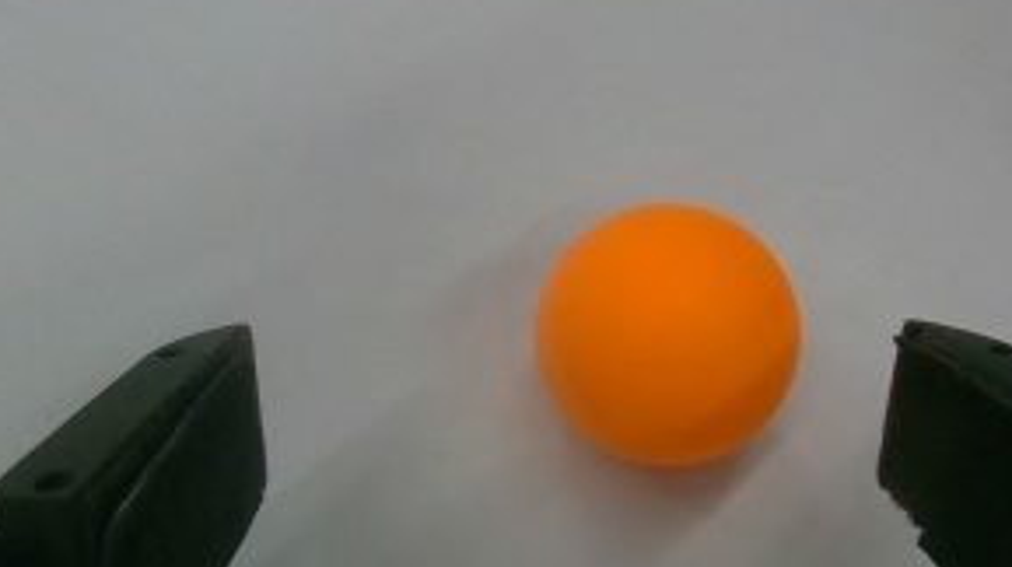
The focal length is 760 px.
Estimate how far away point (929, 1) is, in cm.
19.8
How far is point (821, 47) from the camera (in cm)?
18.6
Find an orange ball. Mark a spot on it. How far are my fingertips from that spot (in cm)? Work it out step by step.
Where the fingertips would meet: at (562, 365), depth ≈ 11.4 cm
Orange ball: at (670, 323), depth ≈ 10.3 cm
Ahead = object depth - fingertip depth = 10.3 - 11.4 = -1.1 cm
Right of the fingertips ≈ 1.4 cm
Down from the fingertips ≈ -0.6 cm
Total distance = sqrt(ahead^2 + right^2 + down^2) = sqrt((-1.1)^2 + 1.4^2 + (-0.6)^2) = 1.9 cm
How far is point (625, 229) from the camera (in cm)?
10.9
